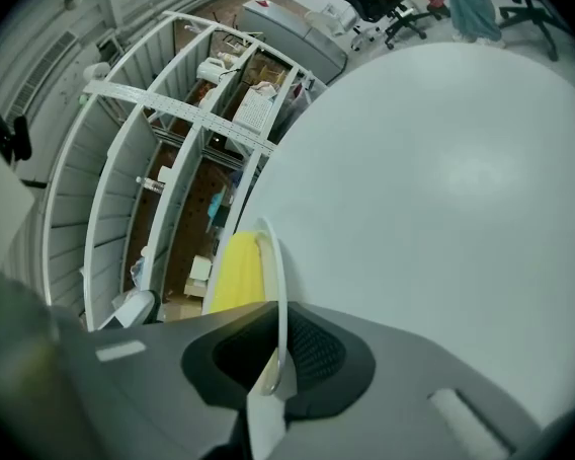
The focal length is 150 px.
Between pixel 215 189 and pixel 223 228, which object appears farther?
pixel 215 189

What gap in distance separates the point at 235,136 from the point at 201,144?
43.1cm

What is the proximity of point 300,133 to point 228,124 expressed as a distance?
2.820ft

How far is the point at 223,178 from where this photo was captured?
4.569 feet

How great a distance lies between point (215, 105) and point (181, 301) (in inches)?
52.34

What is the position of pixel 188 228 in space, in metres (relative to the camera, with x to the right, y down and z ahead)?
(-0.928, -0.012, 1.282)

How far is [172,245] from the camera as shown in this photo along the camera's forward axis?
121.7cm

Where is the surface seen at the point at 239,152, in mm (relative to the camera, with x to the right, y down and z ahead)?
(-470, -763, 1363)

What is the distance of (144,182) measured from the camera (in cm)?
67.7

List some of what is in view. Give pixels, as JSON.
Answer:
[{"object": "corn", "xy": [237, 272]}, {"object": "table", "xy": [444, 172]}]

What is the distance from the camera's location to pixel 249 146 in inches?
34.53

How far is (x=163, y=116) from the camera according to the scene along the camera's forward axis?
860 millimetres

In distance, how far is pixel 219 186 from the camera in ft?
4.54

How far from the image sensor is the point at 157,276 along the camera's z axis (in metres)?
0.90

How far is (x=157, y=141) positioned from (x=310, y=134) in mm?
1526

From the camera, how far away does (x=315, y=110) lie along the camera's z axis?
18.9 cm

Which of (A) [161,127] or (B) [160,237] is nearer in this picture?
(B) [160,237]

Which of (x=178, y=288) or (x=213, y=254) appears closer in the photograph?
(x=213, y=254)
